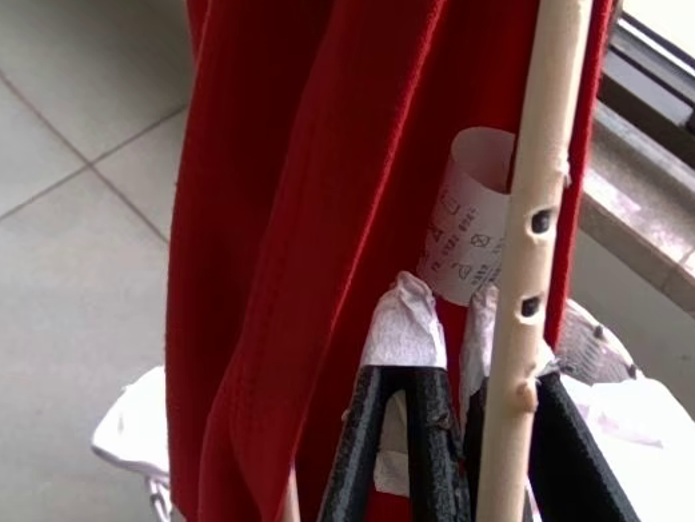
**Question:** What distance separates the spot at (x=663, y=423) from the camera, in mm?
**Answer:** About 608 mm from the camera.

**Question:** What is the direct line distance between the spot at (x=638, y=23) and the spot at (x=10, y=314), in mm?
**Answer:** Just about 785 mm.

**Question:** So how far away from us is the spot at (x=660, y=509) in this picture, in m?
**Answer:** Roughly 0.564 m.

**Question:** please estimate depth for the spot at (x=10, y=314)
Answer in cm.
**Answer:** Roughly 107.0 cm.

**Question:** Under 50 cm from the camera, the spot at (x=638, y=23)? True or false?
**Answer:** false

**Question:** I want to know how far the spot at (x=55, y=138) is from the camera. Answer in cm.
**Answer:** Around 123.3 cm.

